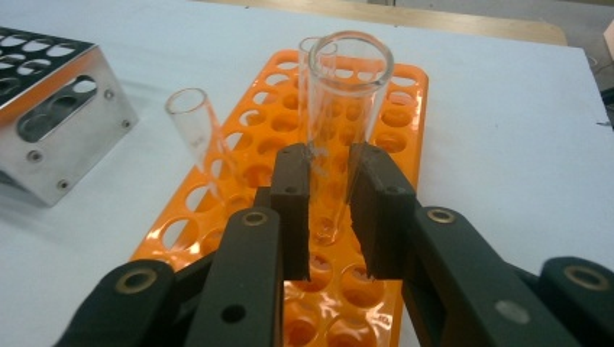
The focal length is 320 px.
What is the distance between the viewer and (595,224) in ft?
0.655

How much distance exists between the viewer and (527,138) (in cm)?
25.1

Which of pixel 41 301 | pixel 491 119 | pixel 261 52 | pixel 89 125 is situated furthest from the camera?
pixel 261 52

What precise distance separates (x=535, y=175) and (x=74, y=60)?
1.102 feet

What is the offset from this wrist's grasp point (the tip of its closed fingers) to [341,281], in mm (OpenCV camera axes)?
(6, 38, 22)

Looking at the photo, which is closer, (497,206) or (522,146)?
(497,206)

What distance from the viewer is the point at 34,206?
22.5 cm

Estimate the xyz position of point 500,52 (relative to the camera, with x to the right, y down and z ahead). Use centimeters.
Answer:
(20.3, -12.7, 32.6)

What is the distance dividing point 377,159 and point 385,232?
0.077 ft

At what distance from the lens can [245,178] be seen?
171 millimetres

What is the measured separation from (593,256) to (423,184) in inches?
4.10

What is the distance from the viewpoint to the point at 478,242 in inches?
2.62

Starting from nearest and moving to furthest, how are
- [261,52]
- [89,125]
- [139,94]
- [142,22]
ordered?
[89,125], [139,94], [261,52], [142,22]

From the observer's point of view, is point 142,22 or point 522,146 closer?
point 522,146

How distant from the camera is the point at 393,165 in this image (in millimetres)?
92

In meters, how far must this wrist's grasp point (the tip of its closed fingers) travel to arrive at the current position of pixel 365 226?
0.026

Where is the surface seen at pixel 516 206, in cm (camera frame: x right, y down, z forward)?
(14.2, 2.1, 21.1)

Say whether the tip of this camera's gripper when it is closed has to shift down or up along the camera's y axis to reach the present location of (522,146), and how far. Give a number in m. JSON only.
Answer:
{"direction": "up", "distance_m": 0.030}

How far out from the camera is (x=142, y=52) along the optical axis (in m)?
0.357

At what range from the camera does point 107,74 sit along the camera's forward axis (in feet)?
0.790

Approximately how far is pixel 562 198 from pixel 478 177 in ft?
0.177

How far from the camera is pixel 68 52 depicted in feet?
0.719

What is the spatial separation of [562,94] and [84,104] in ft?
1.309

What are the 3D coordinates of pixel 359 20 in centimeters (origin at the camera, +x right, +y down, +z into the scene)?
(6.5, -18.5, 37.6)

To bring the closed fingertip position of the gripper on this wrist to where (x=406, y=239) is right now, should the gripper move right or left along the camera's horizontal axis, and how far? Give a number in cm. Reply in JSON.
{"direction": "right", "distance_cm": 1.7}

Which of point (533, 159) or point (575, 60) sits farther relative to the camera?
point (575, 60)

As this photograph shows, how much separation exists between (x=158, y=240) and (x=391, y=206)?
11.8 cm
